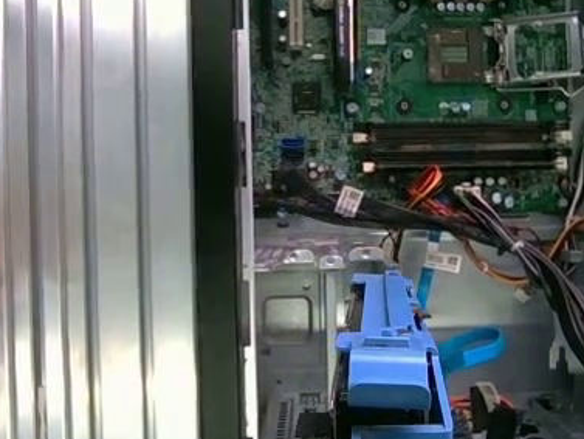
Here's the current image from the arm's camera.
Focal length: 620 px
Seen from the camera, the spot at pixel (x=457, y=106) lies further off than the spot at pixel (x=214, y=391) by about 14.2 cm.
Between the spot at pixel (x=457, y=106) and the spot at pixel (x=392, y=356), the distance is 34.4 cm.
The estimated distance from the spot at pixel (x=505, y=138) to the spot at pixel (x=388, y=394) is 35.3 cm.
Measured point to point, the spot at pixel (x=521, y=338) and the spot at pixel (x=214, y=391) are 27.1 cm apart.
The spot at pixel (x=388, y=394) appears at a camera distance of 12.3 cm.
As far as I can tell, the spot at pixel (x=521, y=338) is 46.4 cm from the camera.
